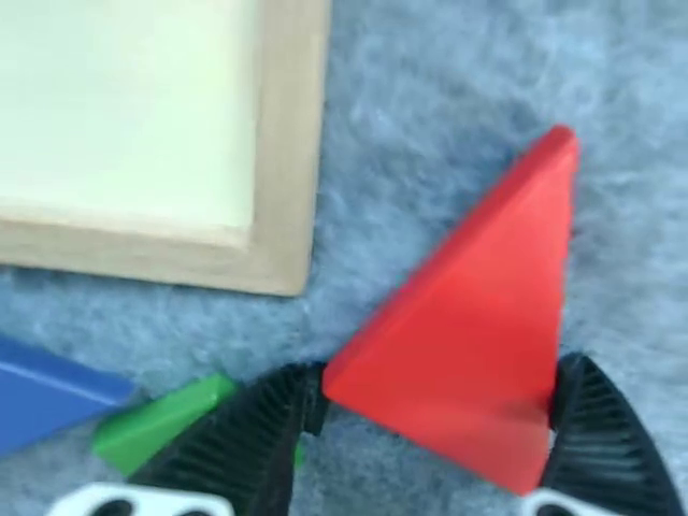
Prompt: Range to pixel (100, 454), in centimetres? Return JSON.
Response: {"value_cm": 10.8}

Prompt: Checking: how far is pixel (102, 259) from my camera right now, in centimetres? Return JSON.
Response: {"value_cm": 9.0}

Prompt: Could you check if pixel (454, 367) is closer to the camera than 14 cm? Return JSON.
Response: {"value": true}

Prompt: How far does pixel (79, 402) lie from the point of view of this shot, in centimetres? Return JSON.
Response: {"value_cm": 10.1}

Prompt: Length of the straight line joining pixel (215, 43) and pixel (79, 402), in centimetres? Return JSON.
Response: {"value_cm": 7.7}

